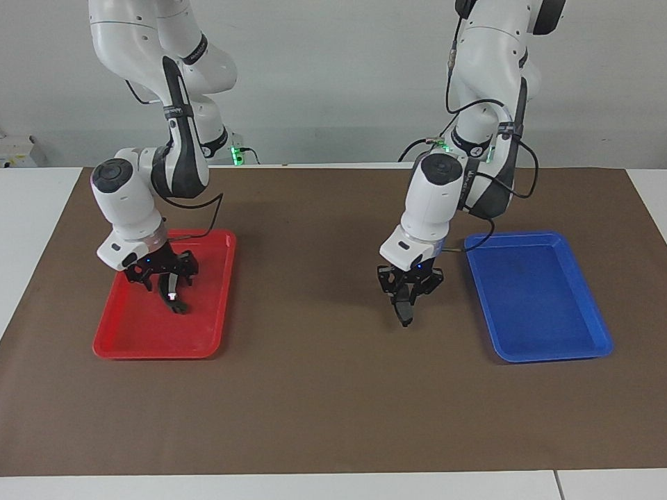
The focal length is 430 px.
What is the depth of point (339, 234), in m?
1.105
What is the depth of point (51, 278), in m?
1.010
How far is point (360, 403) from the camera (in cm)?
85.9
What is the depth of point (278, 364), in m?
0.902
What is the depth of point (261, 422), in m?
0.834
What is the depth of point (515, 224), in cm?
113.8
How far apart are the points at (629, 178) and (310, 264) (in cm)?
97.5
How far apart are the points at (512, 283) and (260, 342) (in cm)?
60.7
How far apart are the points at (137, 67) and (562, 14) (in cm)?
78.4
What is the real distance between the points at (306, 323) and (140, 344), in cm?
35.8
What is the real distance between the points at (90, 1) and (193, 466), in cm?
83.4
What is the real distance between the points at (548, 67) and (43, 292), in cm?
187.5
